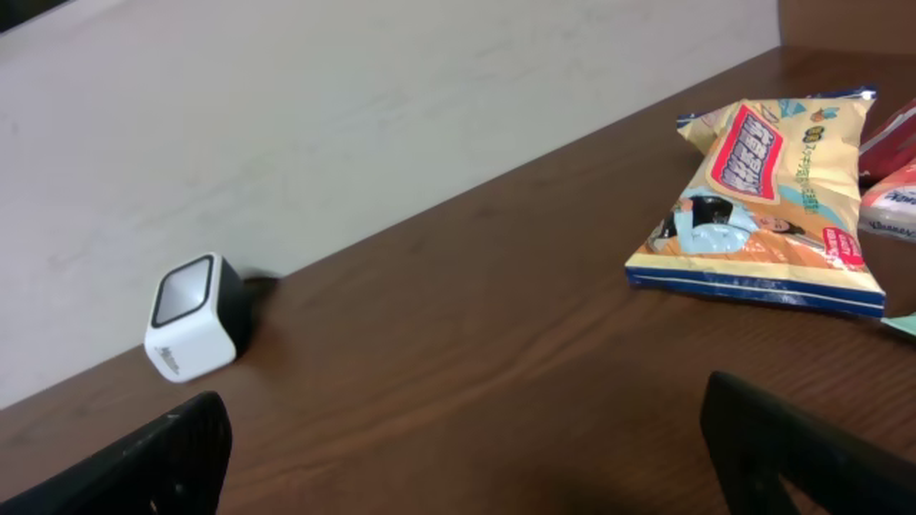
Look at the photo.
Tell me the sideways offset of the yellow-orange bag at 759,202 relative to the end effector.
Around 19.3 centimeters right.
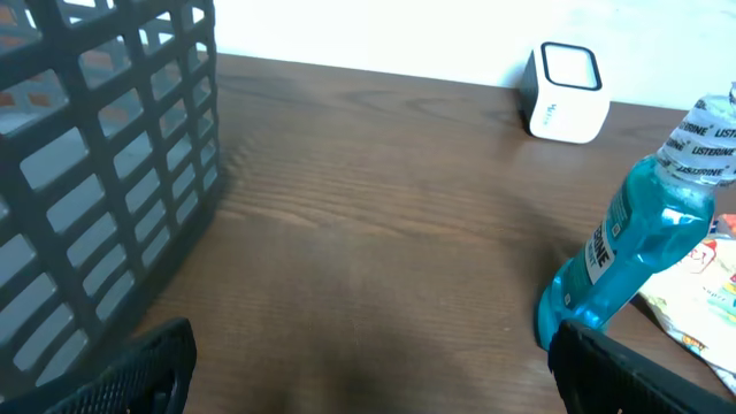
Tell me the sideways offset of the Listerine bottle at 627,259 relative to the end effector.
Around 13.2 centimeters right.
